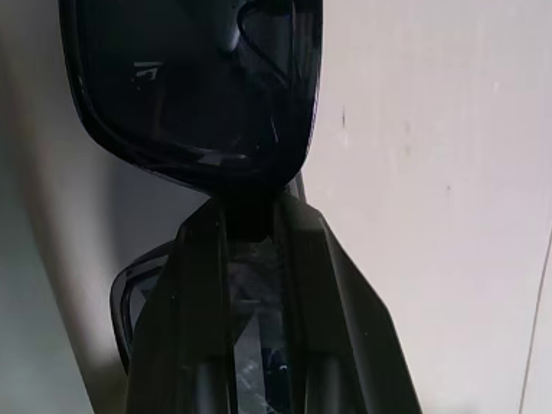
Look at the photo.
Input: Work out how far the black sunglasses at pixel (195,29) is from the camera's viewpoint. Use cm.
Output: 11.3 cm.
Input: Which has the larger depth value, the surface at (121,221) or the surface at (382,124)?
Output: The surface at (382,124) sits farther back.
Input: What's the additional depth of the surface at (118,91) compared with the surface at (363,331)? Use cm.
Output: That's about 2.3 cm.
Input: If I'm looking through this camera, how far away is the surface at (407,320)? Use cm.
Output: 27.4 cm from the camera.
Input: For my depth test, please say which of the surface at (234,228) and the surface at (300,371) is the farther object.
Output: The farther one is the surface at (234,228).
Input: The black sunglasses at pixel (195,29) from the surface at (382,124), distance? Use cm.
Output: My estimate is 13.9 cm.
